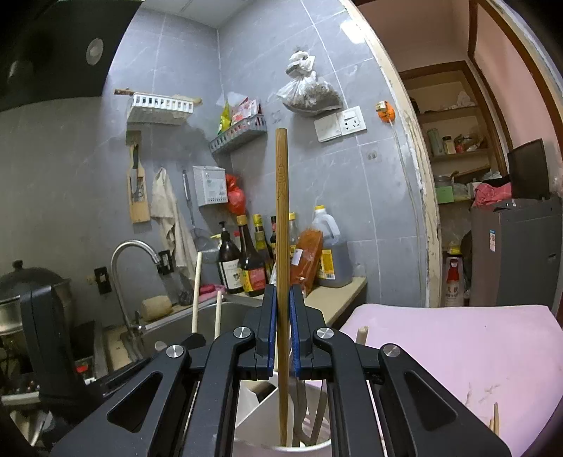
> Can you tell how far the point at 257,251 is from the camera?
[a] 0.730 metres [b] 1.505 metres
a
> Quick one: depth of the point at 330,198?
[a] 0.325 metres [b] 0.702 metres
b
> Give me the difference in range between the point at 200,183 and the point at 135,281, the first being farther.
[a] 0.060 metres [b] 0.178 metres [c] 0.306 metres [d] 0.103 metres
b
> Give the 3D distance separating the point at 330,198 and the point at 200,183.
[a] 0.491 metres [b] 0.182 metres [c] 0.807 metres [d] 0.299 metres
a
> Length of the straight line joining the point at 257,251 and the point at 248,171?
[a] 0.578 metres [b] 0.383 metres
b
